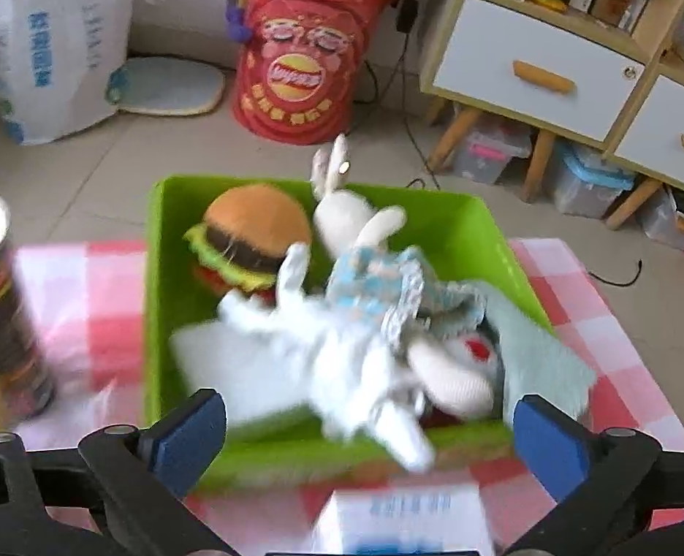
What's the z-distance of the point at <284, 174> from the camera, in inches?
Approximately 39.0 inches.
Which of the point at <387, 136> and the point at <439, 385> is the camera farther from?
The point at <387, 136>.
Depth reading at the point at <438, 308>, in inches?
Approximately 12.6 inches.
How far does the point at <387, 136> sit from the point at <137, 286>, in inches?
Approximately 34.0 inches.
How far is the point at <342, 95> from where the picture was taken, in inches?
Approximately 40.1 inches.
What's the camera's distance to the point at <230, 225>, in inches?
Approximately 12.7 inches.
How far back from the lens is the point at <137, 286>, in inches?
Approximately 14.2 inches.
